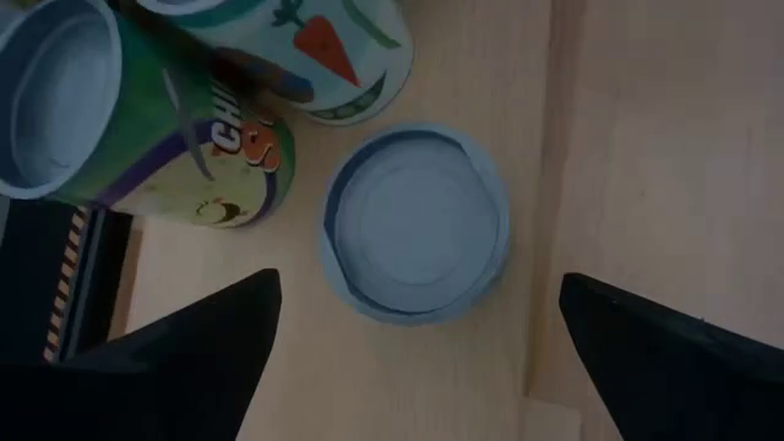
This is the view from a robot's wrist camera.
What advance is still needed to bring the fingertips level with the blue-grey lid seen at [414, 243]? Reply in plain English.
In the pointing direction, the distance still to close between the jaws and the blue-grey lid seen at [414, 243] is 0.8 inches.

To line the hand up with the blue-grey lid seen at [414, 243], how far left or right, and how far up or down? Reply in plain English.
Aligning the claw with the blue-grey lid seen at [414, 243] in the gripper frame takes 0.2 inches left and 0.2 inches up.

